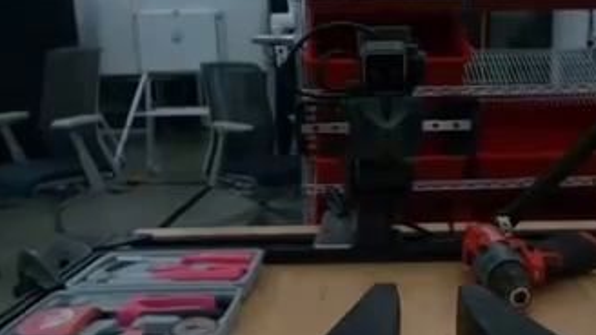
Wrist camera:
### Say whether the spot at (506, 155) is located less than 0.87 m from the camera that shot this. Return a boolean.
False

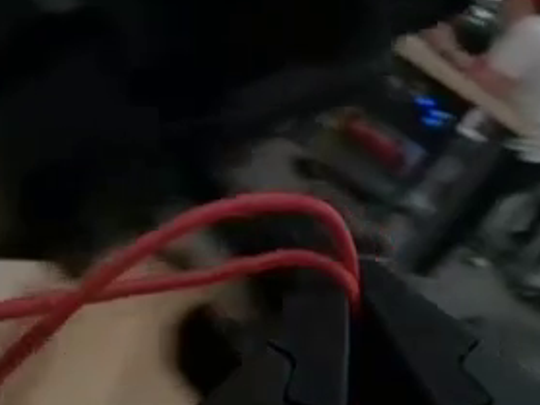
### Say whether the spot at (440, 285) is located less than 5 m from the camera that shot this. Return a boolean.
True

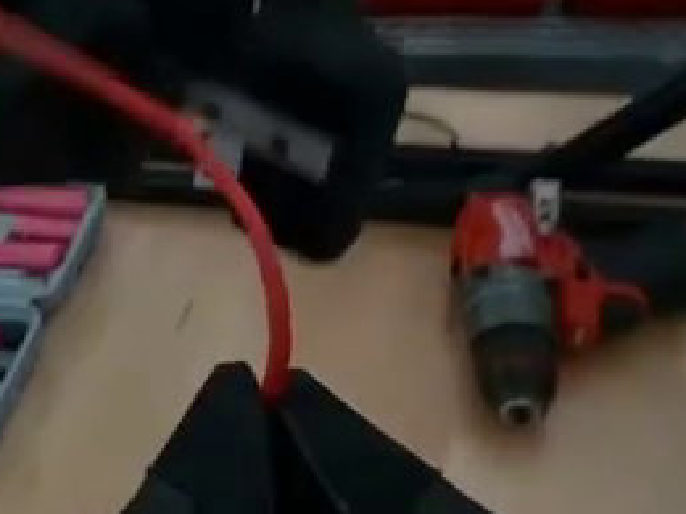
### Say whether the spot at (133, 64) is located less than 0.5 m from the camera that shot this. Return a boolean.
True

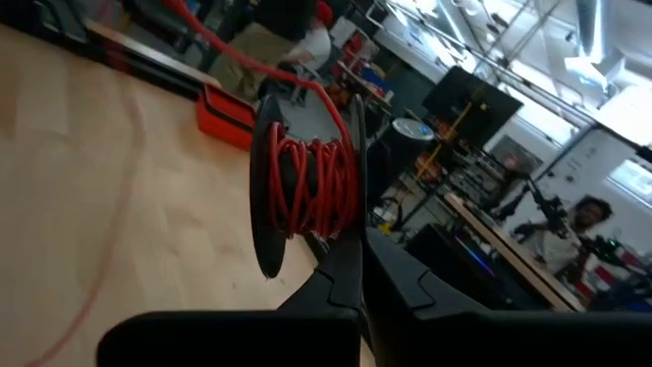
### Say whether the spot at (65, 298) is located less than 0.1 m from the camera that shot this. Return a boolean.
False

